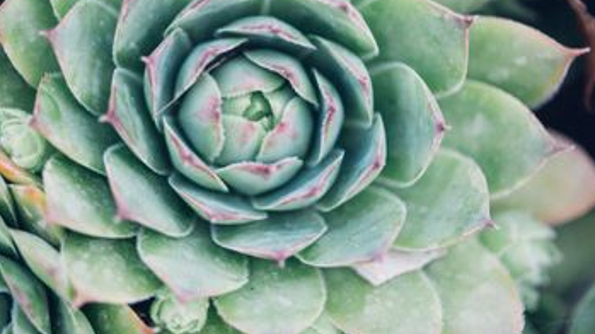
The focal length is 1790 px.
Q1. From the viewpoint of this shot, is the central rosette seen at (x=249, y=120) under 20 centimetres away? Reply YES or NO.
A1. NO

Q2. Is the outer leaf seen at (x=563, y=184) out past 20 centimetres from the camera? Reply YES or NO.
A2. YES

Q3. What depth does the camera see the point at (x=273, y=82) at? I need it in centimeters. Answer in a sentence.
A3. The distance between the camera and the point at (x=273, y=82) comes out to 30.0 centimetres.

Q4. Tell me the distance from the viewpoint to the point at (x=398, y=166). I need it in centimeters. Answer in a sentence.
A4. In camera coordinates, the point at (x=398, y=166) has a depth of 30.5 centimetres.

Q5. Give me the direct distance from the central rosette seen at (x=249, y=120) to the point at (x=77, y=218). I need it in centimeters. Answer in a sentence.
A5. The vector from the central rosette seen at (x=249, y=120) to the point at (x=77, y=218) has a length of 3.3 centimetres.

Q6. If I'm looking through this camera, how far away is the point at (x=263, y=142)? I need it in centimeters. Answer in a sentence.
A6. The estimated depth of the point at (x=263, y=142) from the camera is 29.6 centimetres.

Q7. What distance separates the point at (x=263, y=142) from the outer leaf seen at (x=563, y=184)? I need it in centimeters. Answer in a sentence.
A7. The outer leaf seen at (x=563, y=184) lies at a distance from the point at (x=263, y=142) of about 6.5 centimetres.

